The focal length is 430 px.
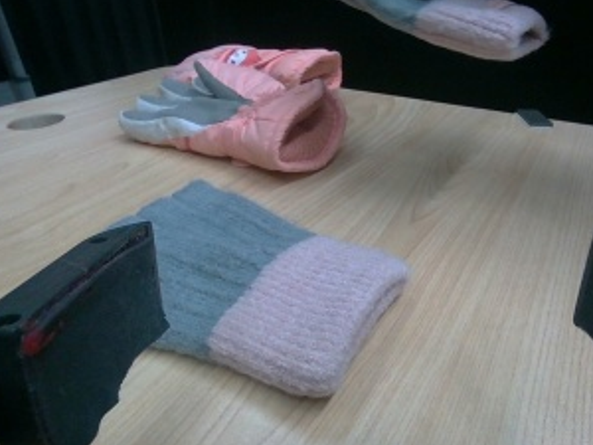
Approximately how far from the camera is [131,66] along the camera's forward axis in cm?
175.2

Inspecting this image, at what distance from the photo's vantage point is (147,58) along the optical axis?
1.752 meters

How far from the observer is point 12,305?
0.210ft

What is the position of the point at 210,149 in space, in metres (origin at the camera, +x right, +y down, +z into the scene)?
(-0.064, -0.055, 0.326)

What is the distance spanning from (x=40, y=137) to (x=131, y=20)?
1.503 m

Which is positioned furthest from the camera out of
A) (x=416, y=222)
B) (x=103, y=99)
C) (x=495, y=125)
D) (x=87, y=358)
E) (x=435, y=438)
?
(x=103, y=99)

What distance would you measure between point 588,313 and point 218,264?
0.498 ft

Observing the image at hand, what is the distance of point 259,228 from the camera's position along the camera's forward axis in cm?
22.7

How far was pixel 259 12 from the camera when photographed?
2.738 ft

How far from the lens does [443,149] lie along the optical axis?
342 millimetres

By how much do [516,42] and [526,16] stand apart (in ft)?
0.057

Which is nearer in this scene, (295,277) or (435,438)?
(435,438)

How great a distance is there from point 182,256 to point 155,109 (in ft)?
0.685

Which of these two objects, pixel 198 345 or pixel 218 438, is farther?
pixel 198 345

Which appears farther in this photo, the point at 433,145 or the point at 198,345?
the point at 433,145

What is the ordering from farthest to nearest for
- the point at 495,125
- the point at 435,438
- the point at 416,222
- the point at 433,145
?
the point at 495,125 > the point at 433,145 > the point at 416,222 > the point at 435,438

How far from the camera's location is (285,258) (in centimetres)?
19.2

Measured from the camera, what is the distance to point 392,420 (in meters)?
0.142

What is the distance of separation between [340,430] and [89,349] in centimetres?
9.7

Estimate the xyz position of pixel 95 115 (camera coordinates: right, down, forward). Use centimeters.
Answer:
(-20.2, -10.8, 44.6)

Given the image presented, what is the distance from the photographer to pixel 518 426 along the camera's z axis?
0.136 meters

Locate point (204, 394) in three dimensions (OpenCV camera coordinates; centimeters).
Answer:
(-3.3, 6.2, 15.5)

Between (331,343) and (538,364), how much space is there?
82 millimetres
